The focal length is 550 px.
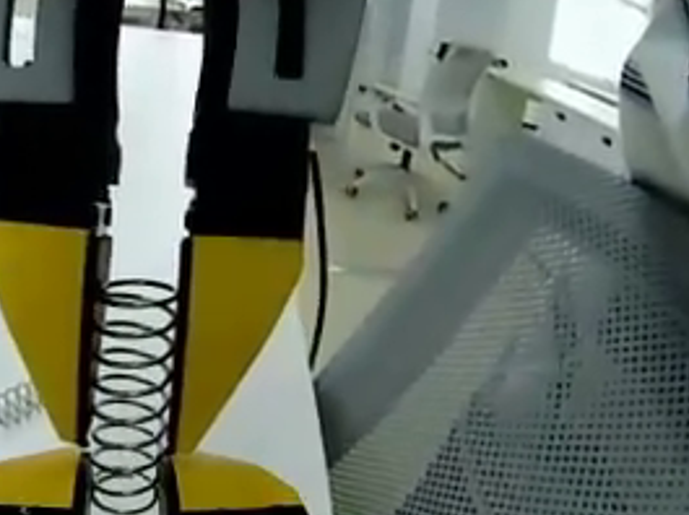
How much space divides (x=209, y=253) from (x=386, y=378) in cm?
21.1

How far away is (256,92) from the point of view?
0.096 meters

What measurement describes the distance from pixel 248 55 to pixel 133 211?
36.8cm

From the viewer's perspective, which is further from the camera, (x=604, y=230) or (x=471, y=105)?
(x=471, y=105)

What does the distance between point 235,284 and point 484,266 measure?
0.191 m

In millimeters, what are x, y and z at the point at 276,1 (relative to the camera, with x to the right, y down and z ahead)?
(-10, -48, 95)

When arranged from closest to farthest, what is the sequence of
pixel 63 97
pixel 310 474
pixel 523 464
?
1. pixel 63 97
2. pixel 523 464
3. pixel 310 474

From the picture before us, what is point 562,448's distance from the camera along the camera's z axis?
0.671 ft

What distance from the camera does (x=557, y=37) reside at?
398.1cm

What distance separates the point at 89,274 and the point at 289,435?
7.61 inches

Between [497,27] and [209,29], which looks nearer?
[209,29]

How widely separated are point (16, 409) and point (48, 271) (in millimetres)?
169

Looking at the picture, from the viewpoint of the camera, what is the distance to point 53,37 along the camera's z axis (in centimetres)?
8.3

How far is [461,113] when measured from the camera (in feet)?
9.489

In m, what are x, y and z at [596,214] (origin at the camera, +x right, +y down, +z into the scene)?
(0.114, -0.015, 0.226)

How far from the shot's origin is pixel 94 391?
0.333ft

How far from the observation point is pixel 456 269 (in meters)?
0.276

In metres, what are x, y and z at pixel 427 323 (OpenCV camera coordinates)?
(0.044, 0.034, 0.282)

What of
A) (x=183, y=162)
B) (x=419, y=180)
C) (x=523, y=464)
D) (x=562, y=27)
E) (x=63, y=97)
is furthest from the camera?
(x=562, y=27)

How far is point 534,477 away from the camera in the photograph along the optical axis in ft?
0.682

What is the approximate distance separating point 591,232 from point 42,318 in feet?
0.707

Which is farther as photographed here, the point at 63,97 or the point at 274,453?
the point at 274,453

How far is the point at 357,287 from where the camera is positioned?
2235mm
